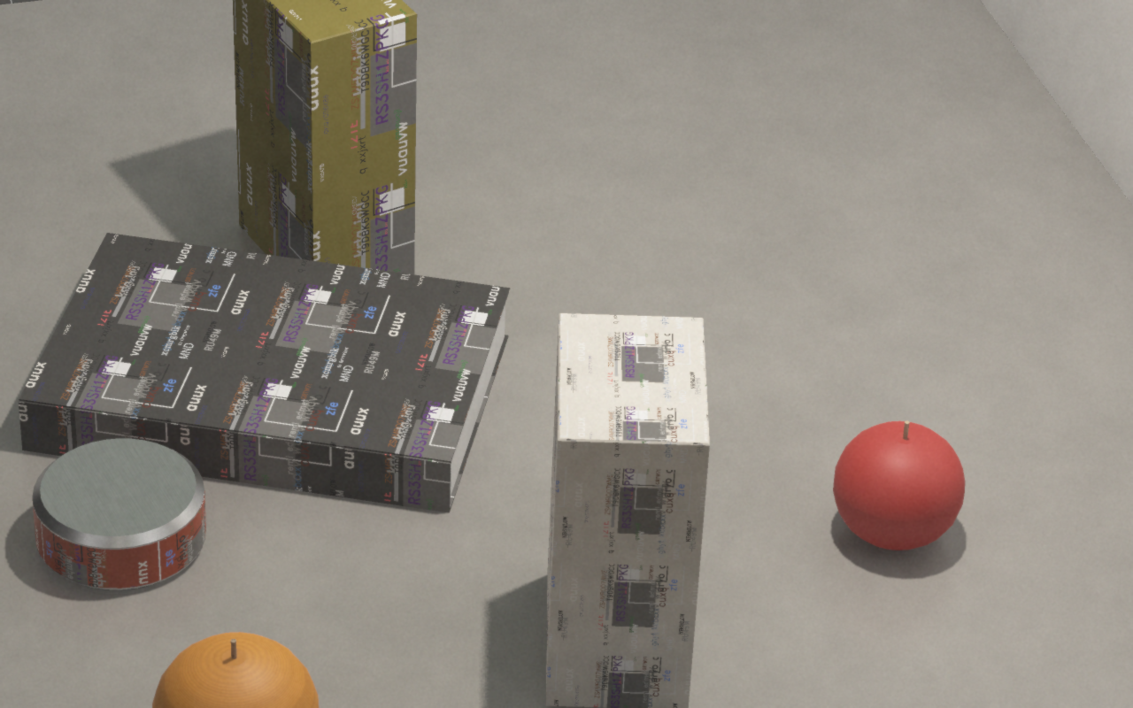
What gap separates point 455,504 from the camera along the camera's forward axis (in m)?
1.644

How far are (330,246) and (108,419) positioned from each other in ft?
0.595

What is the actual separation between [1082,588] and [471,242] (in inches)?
16.78

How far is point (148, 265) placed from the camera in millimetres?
1746

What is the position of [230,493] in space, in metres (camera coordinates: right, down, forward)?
(-0.173, 0.072, 1.645)

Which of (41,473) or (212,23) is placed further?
(212,23)

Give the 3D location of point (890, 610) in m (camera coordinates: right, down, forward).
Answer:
(0.161, 0.127, 1.591)

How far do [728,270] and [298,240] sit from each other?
0.247 m

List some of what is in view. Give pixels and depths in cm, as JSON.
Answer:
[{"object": "box", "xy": [327, 129], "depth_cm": 171.2}]

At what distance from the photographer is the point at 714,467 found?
1.676 metres

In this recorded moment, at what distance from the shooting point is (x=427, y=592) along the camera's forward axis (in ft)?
5.212

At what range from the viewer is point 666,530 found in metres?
1.460

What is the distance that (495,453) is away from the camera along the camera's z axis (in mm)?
1679

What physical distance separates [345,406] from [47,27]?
471 millimetres

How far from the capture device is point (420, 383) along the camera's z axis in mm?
1670

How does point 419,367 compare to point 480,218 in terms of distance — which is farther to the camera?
point 480,218

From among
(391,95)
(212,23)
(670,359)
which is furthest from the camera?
(212,23)

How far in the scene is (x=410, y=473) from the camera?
5.341 ft
